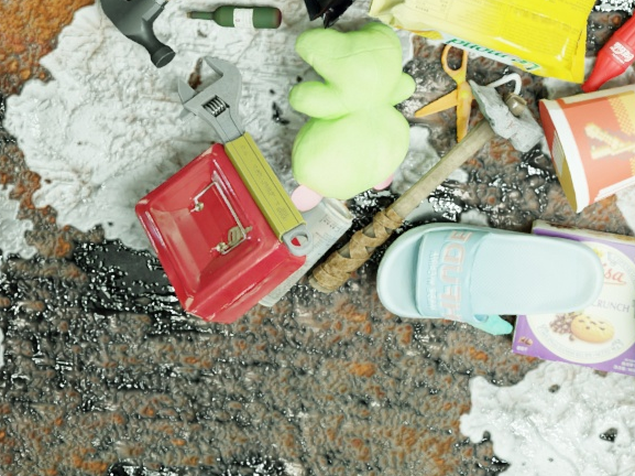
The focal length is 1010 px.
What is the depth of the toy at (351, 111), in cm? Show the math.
Edges: (351, 30), (351, 198)
Real size across the line of sight ≈ 18.0 cm
Size in pixels = 198 - 30 = 168 px
Depth = focal length * real size / size in pixels = 1010 * 18.0 / 168 = 108.2 cm
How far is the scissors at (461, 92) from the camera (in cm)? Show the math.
Edges: (441, 48), (521, 84)
Real size across the line of sight ≈ 9.9 cm
Size in pixels = sqrt((521 - 441)^2 + (84 - 48)^2) = 88 px
Depth = focal length * real size / size in pixels = 1010 * 9.9 / 88 = 113.6 cm
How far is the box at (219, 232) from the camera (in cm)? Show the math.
Edges: (168, 179), (257, 302)
Real size across the line of sight ≈ 16.4 cm
Size in pixels = sqrt((257 - 168)^2 + (302 - 179)^2) = 152 px
Depth = focal length * real size / size in pixels = 1010 * 16.4 / 152 = 109.0 cm
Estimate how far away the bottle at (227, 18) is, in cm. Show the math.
Edges: (187, 14), (282, 18)
Real size across the line of sight ≈ 10.7 cm
Size in pixels = sqrt((282 - 187)^2 + (18 - 14)^2) = 95 px
Depth = focal length * real size / size in pixels = 1010 * 10.7 / 95 = 113.8 cm
